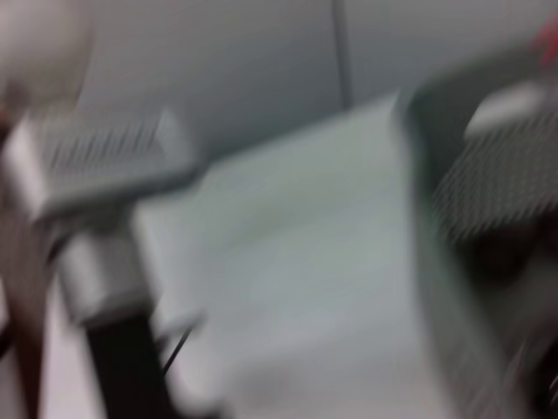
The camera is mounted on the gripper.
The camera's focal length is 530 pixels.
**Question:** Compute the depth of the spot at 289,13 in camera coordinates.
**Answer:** 27 inches

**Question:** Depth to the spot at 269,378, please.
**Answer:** 19 inches

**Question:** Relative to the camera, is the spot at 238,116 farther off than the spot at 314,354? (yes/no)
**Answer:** Yes

